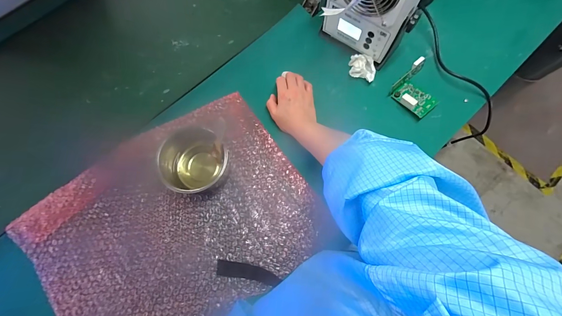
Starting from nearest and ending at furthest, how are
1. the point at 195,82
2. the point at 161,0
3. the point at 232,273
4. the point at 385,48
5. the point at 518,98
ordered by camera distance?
the point at 232,273 → the point at 385,48 → the point at 195,82 → the point at 161,0 → the point at 518,98

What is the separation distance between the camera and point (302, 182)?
1.643 feet

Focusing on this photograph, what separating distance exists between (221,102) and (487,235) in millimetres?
463

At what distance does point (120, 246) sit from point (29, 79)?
0.477 m

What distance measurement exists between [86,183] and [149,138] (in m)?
0.139

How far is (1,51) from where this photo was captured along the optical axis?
580 millimetres

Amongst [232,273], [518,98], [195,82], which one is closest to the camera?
[232,273]

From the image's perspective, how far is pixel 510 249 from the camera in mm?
168

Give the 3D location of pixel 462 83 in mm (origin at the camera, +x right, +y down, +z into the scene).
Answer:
(384, -158, 544)

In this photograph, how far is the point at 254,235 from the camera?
475mm

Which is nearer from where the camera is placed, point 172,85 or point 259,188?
point 259,188

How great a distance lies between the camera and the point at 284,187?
1.638ft

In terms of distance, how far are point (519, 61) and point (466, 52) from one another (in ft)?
0.344

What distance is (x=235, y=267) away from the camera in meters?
0.462

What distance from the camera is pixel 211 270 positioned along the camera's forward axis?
45.9cm

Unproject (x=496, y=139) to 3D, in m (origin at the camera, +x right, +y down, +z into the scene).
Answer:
(1.303, -0.113, 1.557)

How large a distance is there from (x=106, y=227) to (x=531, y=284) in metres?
0.583

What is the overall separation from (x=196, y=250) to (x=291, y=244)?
0.174m

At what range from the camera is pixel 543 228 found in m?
1.299

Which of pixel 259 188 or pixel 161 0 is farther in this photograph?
pixel 161 0

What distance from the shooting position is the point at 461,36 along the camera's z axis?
615 mm

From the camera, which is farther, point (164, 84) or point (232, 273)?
point (164, 84)

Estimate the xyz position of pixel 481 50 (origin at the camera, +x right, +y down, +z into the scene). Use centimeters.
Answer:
(46.4, -24.9, 59.5)
